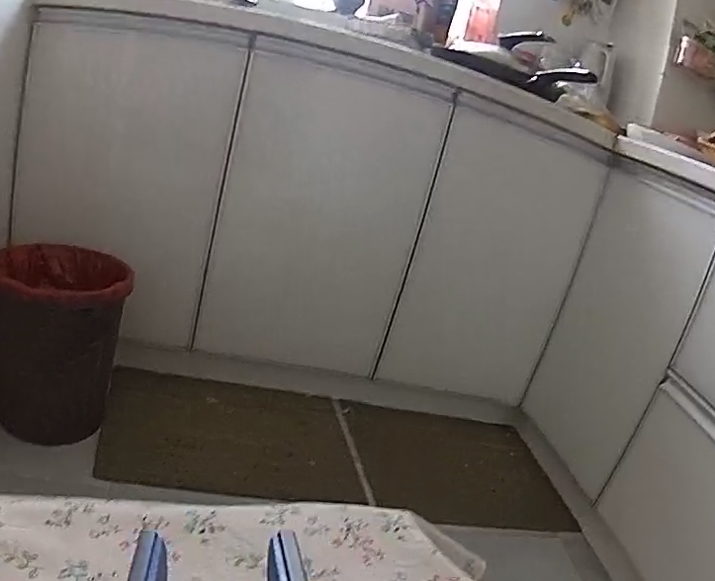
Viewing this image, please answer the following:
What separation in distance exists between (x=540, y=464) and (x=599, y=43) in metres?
1.225

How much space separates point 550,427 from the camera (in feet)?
4.433

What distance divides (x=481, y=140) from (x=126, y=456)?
36.13 inches

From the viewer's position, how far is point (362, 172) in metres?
1.179

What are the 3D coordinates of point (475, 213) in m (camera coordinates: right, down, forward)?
(0.249, -0.164, 1.266)

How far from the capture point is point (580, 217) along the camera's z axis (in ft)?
4.342

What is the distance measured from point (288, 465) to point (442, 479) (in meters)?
0.338

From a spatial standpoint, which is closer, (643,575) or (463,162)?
(643,575)

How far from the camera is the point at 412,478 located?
3.917 feet

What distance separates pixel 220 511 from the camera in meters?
0.537

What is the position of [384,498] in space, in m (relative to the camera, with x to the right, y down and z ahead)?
(0.059, 0.387, 1.107)

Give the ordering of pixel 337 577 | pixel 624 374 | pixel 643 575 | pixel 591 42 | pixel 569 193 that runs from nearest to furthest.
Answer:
pixel 337 577, pixel 643 575, pixel 624 374, pixel 569 193, pixel 591 42

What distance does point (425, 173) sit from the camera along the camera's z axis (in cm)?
121.1

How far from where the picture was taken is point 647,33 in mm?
1560

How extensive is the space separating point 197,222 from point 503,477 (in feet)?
2.791

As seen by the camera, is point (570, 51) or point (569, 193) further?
point (570, 51)

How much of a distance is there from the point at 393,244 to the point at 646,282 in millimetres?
528

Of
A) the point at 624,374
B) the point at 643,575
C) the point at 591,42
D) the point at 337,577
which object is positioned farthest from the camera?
the point at 591,42

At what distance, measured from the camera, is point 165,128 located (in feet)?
3.483

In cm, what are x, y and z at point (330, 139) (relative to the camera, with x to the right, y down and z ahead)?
(-4.2, -28.8, 114.3)

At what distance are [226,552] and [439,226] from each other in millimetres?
891

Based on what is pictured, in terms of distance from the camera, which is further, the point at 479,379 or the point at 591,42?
the point at 591,42

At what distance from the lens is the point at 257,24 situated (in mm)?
1020
